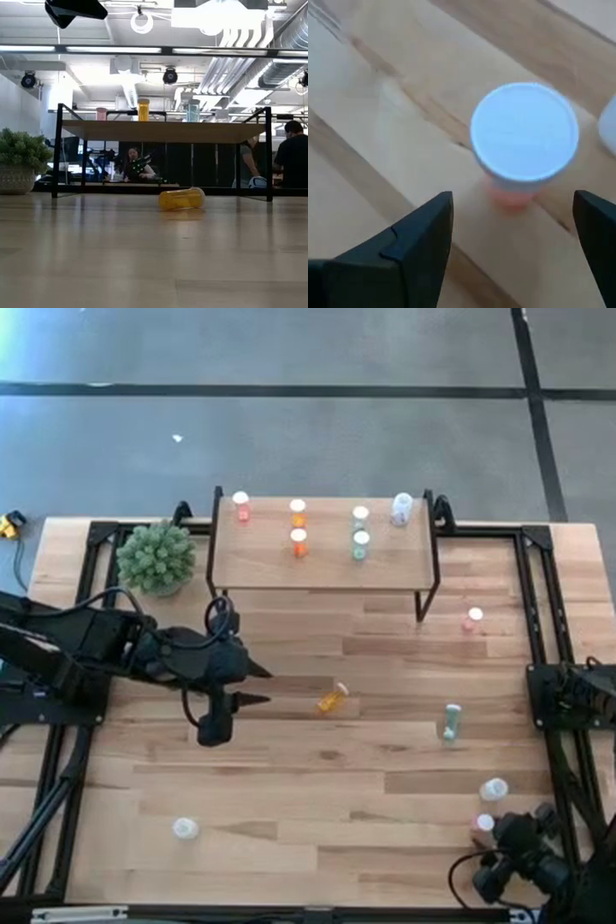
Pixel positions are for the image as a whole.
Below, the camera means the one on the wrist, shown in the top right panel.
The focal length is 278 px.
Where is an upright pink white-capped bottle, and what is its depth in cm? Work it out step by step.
Location: (524, 137)
Endpoints: (487, 93), (557, 173)
Size in the image = sqrt((557 - 487)**2 + (173 - 93)**2) = 106 px
Real size ~ 2.6 cm
Depth = focal length * real size / size in the image = 278 * 2.6 / 106 = 6.8 cm
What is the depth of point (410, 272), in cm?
6.3
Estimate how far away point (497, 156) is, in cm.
6.6
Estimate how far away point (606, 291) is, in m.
0.08
